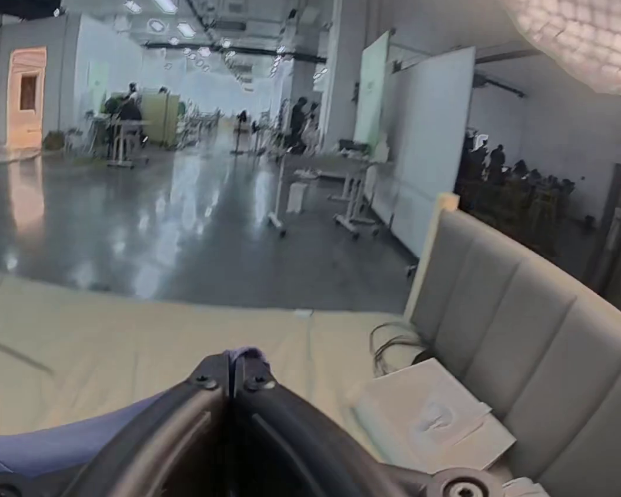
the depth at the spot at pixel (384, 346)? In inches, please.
35.2
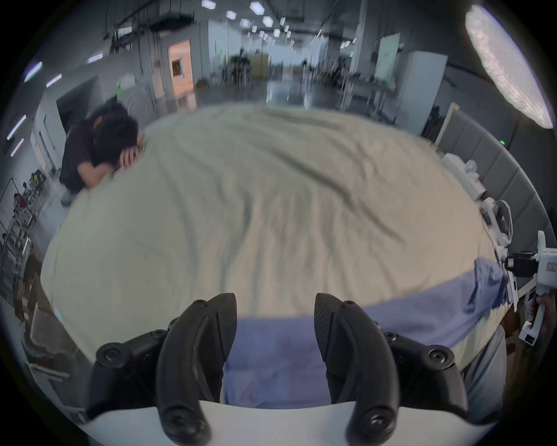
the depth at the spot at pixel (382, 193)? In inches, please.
13.3
